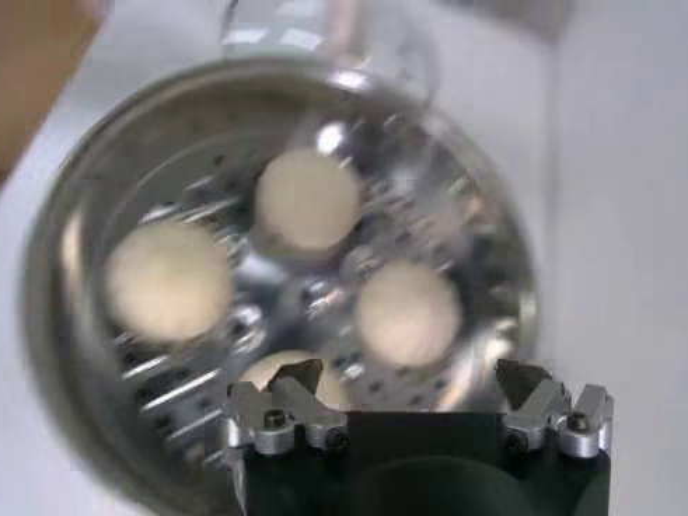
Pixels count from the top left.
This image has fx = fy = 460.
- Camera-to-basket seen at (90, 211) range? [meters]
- Around 0.299 m.
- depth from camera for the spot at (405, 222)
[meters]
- It's about 0.377 m away.
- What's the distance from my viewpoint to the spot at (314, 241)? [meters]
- Its depth is about 0.332 m.
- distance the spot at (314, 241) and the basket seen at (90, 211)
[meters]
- Looks like 0.141 m.
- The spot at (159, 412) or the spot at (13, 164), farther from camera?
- The farther one is the spot at (13, 164).
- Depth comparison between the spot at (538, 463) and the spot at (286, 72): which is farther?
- The spot at (286, 72) is further.
